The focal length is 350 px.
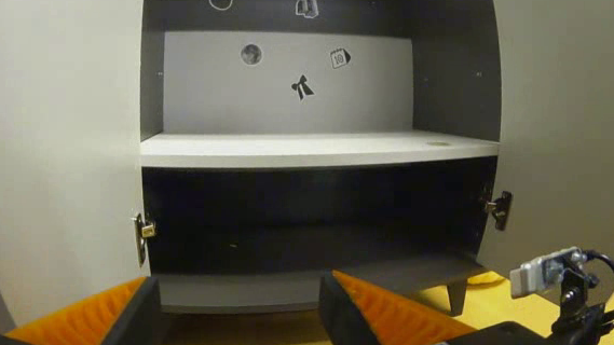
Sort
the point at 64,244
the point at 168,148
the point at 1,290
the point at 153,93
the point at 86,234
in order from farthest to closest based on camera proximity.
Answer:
the point at 153,93 > the point at 168,148 > the point at 86,234 > the point at 64,244 > the point at 1,290

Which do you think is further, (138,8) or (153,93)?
(153,93)

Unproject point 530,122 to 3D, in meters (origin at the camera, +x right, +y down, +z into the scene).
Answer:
(0.285, -0.055, 0.365)

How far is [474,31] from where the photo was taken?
456 mm

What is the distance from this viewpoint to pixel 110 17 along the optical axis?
0.211 metres

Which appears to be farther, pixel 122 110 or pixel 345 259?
pixel 345 259

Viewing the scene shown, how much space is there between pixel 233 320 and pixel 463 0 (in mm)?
680

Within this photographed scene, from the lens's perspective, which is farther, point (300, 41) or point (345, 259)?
point (300, 41)

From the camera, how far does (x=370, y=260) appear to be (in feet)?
1.614

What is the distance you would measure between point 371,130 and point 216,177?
31.5cm

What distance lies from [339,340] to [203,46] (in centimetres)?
58.1

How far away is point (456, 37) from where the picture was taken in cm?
50.6

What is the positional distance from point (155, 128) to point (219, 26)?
0.244 m

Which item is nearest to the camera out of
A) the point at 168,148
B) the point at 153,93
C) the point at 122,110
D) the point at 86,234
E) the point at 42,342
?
the point at 42,342

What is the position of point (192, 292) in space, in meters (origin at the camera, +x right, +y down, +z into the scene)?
(-0.127, 0.168, 0.376)

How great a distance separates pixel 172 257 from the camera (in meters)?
0.459

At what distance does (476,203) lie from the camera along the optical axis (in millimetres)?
485

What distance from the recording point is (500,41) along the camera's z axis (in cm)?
39.5

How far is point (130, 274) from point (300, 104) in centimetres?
45.7

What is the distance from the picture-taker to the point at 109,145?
237 millimetres

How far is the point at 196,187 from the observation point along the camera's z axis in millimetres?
612

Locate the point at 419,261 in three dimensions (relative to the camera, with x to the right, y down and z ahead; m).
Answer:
(0.170, 0.153, 0.484)

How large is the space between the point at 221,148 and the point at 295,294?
8.69 inches
